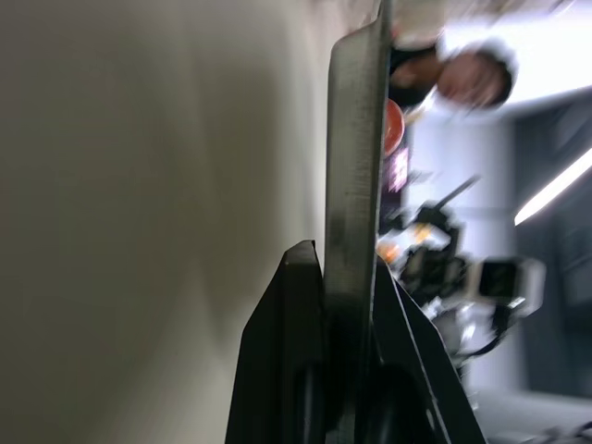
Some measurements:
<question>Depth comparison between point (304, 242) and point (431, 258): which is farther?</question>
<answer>point (431, 258)</answer>
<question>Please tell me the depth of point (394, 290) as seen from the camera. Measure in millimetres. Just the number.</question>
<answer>69</answer>
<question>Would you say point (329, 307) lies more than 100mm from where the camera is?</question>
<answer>no</answer>
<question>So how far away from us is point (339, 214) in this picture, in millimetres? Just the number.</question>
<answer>60</answer>
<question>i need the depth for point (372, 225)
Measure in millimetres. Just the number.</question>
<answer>58</answer>
